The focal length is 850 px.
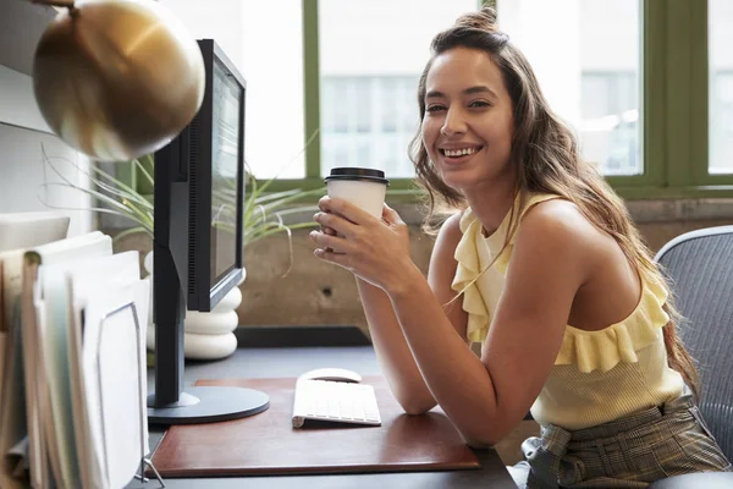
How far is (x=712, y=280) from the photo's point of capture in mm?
1538

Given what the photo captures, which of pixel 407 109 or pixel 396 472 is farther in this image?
pixel 407 109

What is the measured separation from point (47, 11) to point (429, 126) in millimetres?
741

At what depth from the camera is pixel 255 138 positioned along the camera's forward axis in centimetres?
252

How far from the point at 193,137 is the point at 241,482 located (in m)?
0.45

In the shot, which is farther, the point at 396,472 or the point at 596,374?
the point at 596,374

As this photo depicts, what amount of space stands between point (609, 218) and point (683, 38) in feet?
4.48

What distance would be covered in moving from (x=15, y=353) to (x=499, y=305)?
75cm

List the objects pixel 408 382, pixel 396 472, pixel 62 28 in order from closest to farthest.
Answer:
pixel 62 28 → pixel 396 472 → pixel 408 382

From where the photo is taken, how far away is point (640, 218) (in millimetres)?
2443

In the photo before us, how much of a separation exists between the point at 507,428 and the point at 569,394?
0.81 ft

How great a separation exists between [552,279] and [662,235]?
136 cm

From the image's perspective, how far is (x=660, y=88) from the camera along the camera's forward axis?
2.54 metres

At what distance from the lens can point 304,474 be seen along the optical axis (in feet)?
3.31

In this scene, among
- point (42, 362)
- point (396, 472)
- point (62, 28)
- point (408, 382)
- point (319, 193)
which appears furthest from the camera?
point (319, 193)

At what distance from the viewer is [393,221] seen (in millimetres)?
1374

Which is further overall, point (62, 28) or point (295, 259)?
point (295, 259)

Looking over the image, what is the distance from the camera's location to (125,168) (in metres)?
2.39

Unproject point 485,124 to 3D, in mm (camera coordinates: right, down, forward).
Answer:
(194, -196, 1376)

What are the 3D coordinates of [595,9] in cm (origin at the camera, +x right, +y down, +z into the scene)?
(70, -72, 258)

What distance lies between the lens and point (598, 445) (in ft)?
4.46

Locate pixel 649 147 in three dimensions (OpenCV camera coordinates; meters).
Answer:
(0.85, -0.29, 2.54)

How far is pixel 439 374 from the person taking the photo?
46.8 inches
